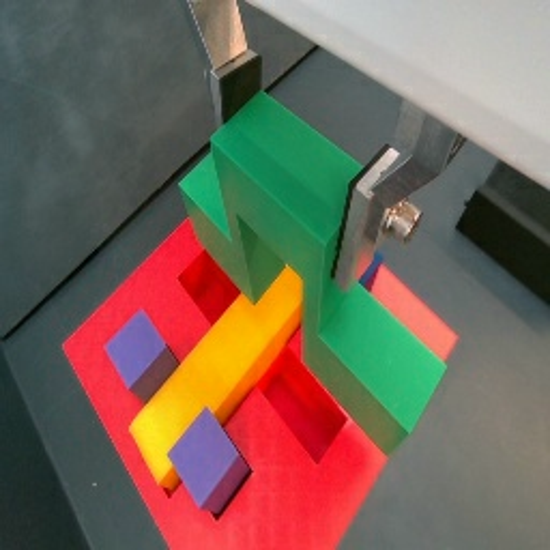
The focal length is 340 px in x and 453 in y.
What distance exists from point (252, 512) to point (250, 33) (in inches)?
16.33

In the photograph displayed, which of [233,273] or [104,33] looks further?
[104,33]

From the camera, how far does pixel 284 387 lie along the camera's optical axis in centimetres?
30.3

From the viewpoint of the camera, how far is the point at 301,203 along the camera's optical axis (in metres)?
0.13

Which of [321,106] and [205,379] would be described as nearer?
[205,379]

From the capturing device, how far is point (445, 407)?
296 millimetres

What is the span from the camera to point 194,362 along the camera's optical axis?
240mm

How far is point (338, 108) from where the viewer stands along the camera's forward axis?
0.45 metres

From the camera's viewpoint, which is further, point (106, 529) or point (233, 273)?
point (106, 529)

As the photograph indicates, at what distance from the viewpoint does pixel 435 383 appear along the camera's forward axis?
0.16 metres

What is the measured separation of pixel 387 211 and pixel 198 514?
7.82 inches

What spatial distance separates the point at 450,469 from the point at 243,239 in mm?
233

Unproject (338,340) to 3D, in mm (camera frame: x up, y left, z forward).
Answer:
(-24, -35, 168)

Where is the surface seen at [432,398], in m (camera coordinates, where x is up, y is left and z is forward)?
(-0.082, -0.148, 0.300)

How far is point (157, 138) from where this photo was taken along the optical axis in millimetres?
395

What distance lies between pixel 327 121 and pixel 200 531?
0.37 meters

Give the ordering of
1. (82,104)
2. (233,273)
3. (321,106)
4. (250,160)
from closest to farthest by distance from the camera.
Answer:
(250,160)
(233,273)
(82,104)
(321,106)

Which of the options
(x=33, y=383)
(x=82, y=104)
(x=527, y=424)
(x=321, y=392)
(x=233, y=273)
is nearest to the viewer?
(x=233, y=273)

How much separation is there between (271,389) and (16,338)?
0.27 meters

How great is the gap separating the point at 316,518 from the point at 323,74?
42.2 cm

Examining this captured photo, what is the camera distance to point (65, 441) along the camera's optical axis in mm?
303

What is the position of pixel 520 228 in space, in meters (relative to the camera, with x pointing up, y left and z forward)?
(0.034, -0.235, 0.310)

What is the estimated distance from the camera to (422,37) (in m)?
0.06
